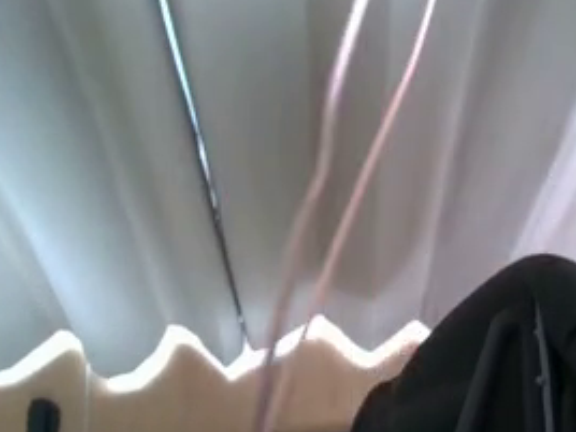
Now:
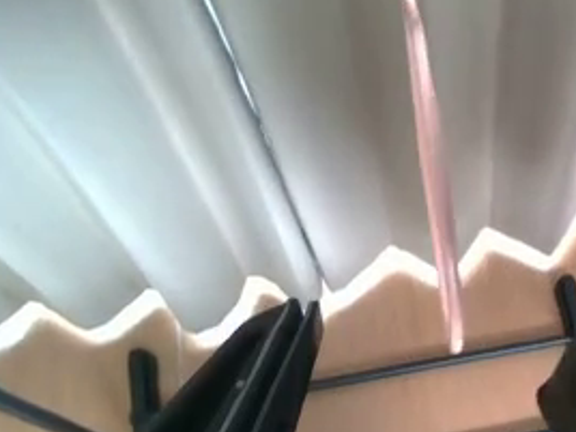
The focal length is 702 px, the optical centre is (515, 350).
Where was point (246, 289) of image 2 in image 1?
[165, 337]
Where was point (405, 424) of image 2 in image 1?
out of view
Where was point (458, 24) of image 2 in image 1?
[414, 137]
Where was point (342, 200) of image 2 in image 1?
[279, 274]
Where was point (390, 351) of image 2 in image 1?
[304, 420]
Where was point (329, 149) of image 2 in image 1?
[275, 227]
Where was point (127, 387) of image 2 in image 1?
out of view
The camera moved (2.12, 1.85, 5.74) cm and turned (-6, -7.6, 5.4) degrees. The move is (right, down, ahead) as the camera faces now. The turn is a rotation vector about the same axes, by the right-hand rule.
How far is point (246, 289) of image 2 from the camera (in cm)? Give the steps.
Match in image 1: (165, 337)
Lens distortion: small
With the camera's turn undone = (165, 337) rotated by (6, 7.6, -5.4) degrees = (270, 293)
Parallax in x = 270 - 246 = 24 px
Pixels from centre = 270 - 515 = -245 px
Depth = (focal length * move right - pixels from centre * move ahead) / parallax = (702 * 2.12 - (-245) * 5.74) / 24 = (1488.24 - (-1406.3)) / 24 = 2894.54 / 24 = 120.6 cm
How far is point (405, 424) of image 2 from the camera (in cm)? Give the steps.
Match in image 1: out of view, so can't triangulate
Depth: about 119.3 cm
